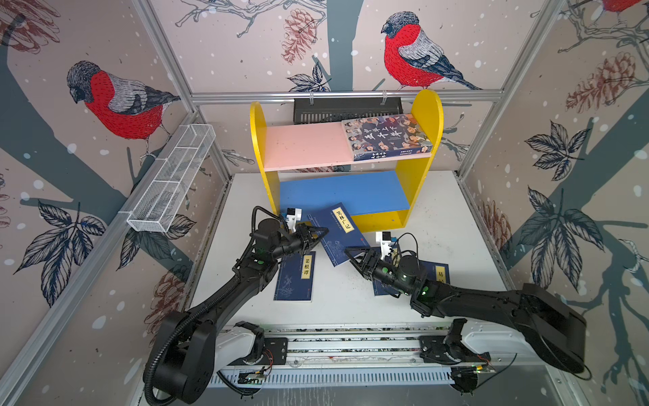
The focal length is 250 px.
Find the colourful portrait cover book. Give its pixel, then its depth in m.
(391, 136), 0.734 m
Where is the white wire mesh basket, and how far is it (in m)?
(157, 207), 0.715 m
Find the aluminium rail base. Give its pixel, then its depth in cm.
(344, 355), 74.7 cm
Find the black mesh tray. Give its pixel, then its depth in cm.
(322, 110), 96.2 cm
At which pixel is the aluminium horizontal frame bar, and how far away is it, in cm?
(199, 97), 91.9 cm
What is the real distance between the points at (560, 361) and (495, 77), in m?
0.886
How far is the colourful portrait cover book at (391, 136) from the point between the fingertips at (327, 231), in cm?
35.2
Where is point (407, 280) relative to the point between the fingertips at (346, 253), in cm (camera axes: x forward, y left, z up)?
-14.3, -14.1, -3.2
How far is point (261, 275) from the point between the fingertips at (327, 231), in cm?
25.1
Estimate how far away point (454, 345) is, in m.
0.653
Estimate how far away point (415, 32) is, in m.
0.812
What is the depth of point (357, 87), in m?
0.952
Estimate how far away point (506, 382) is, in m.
0.702
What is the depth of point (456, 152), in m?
1.177
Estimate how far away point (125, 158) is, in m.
0.688
